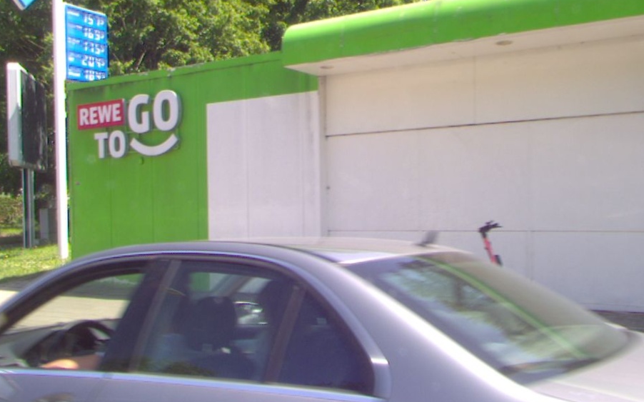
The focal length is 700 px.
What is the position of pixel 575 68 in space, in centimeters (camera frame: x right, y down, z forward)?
(325, -163, 892)

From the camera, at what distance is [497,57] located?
9.49 meters

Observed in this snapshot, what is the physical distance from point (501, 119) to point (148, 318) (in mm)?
6635

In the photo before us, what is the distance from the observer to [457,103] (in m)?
9.82

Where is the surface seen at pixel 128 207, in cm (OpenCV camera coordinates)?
(-359, 12, 1315)

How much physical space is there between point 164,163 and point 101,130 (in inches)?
70.3

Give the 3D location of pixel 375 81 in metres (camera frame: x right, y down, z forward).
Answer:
(0.80, -1.72, 10.52)

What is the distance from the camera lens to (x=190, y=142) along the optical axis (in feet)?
40.3

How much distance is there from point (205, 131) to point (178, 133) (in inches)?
24.3

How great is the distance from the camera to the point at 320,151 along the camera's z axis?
10.8 m

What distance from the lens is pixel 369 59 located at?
9.53 m

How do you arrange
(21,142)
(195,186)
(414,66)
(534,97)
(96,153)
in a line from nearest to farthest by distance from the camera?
(534,97)
(414,66)
(195,186)
(96,153)
(21,142)

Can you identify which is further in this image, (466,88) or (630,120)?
(466,88)

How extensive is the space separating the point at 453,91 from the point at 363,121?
148cm

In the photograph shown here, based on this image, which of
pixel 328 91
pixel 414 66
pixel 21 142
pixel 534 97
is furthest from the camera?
pixel 21 142

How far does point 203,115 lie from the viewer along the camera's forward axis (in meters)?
12.1

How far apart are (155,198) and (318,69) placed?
13.8 ft

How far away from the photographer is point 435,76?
32.8 feet

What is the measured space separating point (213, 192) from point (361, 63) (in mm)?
3486

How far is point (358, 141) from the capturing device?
1070 centimetres

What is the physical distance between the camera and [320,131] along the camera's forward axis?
10.9 metres

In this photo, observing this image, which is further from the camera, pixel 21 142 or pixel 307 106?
pixel 21 142

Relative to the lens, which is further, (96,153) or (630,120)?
(96,153)
